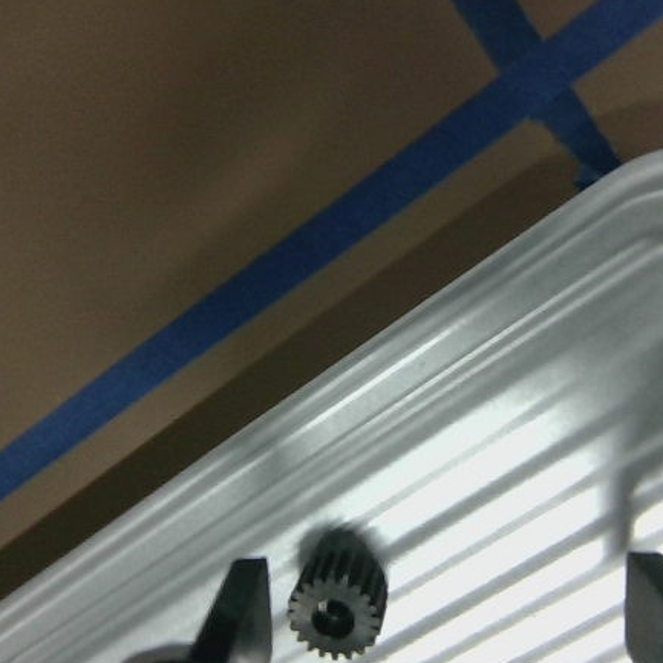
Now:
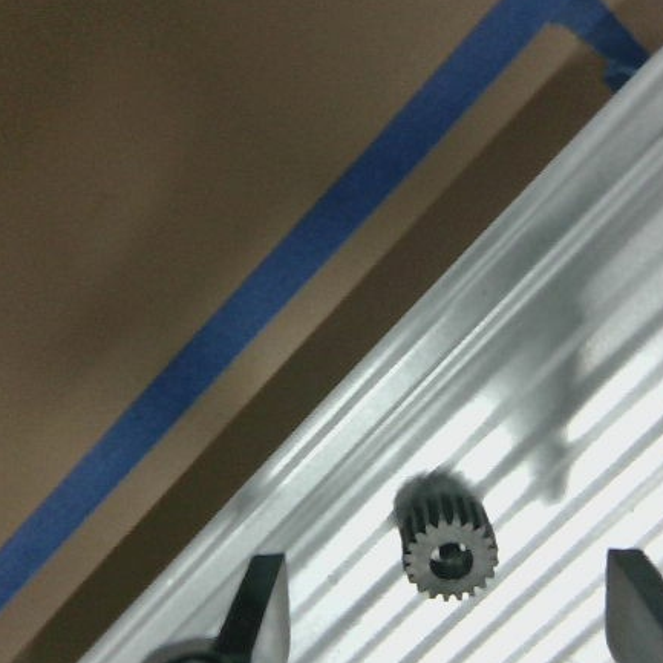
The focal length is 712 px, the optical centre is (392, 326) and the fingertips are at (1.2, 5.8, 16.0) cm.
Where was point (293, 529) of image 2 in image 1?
[201, 546]
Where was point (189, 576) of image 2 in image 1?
[83, 574]
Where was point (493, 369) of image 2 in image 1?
[434, 431]
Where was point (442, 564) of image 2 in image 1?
[328, 619]
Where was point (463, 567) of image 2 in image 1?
[343, 628]
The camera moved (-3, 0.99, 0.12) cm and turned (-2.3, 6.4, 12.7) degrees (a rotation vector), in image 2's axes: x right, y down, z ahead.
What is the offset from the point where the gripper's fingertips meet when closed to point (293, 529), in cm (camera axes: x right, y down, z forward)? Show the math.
In image 1: (201, 546)
Lens distortion: small
Without the rotation = (201, 546) rotated by (2.3, -6.4, -12.7) degrees = (168, 568)
Disparity in x = 168 - 293 = -125 px
Pixels from centre = 168 - 392 = -224 px
Depth = (focal length * move right - pixels from centre * move ahead) / disparity = (712 * (-3) - (-224) * 0.12) / (-125) = (-2136 - (-26.88)) / (-125) = -2109.12 / (-125) = 16.9 cm
Right of the camera = (x - centre x) * depth / focal length = (293 - 392) * 16.9 / 712 = -2.3 cm
Down from the camera = (y - centre y) * depth / focal length = (529 - 326) * 16.9 / 712 = 4.8 cm
From the fingertips = (right, down, depth) - fingertips = (-2.3, 4.8, 16.9) - (1.2, 5.8, 16.0) = (-3.5, -1.0, 0.9) cm
Between the fingers? maybe
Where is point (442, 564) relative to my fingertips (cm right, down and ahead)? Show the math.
In image 1: (328, 619)
Lens distortion: small
Without the rotation = (328, 619) rotated by (2.3, -6.4, -12.7) degrees = (312, 605)
Disparity in x = 312 - 442 = -130 px
Pixels from centre = 312 - 392 = -80 px
Depth = (focal length * move right - pixels from centre * move ahead) / disparity = (712 * (-3) - (-80) * 0.12) / (-130) = (-2136 - (-9.6)) / (-130) = -2126.4 / (-130) = 16.4 cm
Right of the camera = (x - centre x) * depth / focal length = (442 - 392) * 16.4 / 712 = 1.2 cm
Down from the camera = (y - centre y) * depth / focal length = (564 - 326) * 16.4 / 712 = 5.5 cm
From the fingertips = (right, down, depth) - fingertips = (1.2, 5.5, 16.4) - (1.2, 5.8, 16.0) = (0.0, -0.3, 0.4) cm
Between the fingers? yes
